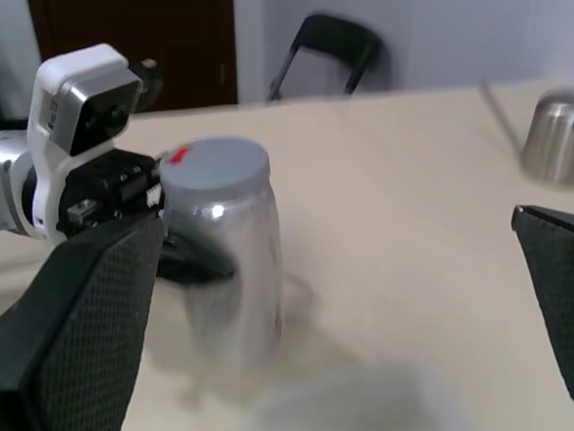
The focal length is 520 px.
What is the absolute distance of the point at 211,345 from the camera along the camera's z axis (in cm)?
32.9

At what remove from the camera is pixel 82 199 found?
0.915 feet

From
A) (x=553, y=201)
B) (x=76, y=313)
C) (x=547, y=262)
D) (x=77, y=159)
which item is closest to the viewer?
(x=76, y=313)

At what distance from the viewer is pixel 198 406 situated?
1.025 ft

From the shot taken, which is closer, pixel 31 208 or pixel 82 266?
pixel 82 266

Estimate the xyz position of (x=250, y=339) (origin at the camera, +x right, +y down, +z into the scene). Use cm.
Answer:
(-2.3, 7.6, 32.4)

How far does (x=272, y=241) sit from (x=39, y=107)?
14.0 centimetres

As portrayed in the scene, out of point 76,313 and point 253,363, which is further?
point 253,363

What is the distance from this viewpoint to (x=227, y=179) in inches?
10.40

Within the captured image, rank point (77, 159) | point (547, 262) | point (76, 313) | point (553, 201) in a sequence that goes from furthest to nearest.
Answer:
point (553, 201) → point (77, 159) → point (547, 262) → point (76, 313)

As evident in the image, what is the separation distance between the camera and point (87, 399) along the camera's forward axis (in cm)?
6.8

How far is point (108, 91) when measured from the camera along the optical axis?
0.25m

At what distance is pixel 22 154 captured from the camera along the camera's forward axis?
0.31 metres

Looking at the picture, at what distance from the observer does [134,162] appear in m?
0.30

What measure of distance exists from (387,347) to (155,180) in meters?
0.19

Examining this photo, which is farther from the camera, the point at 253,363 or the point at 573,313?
the point at 253,363

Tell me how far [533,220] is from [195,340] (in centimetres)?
27.8

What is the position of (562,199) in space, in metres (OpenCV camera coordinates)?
(0.294, -0.017, 0.539)

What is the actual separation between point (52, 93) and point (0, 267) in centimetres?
23.3

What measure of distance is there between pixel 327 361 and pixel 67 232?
18.0cm

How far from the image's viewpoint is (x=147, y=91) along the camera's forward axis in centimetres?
28.4

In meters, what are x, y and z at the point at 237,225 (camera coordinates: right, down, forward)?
(-0.026, 0.005, 0.272)

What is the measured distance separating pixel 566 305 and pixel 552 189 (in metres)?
0.54
